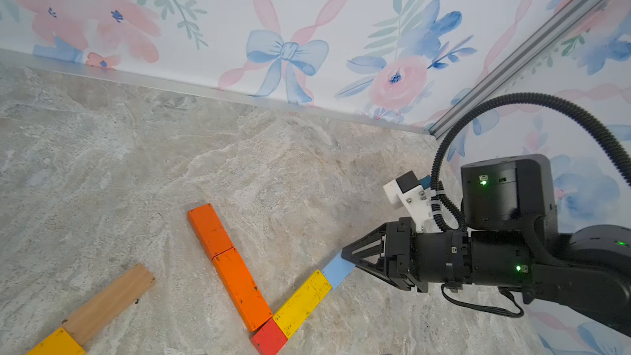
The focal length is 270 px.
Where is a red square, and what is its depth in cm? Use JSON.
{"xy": [270, 338], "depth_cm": 29.3}
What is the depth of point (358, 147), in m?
0.540
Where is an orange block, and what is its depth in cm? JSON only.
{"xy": [244, 292], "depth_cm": 30.2}
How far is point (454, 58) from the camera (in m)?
0.560
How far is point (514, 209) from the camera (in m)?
0.228
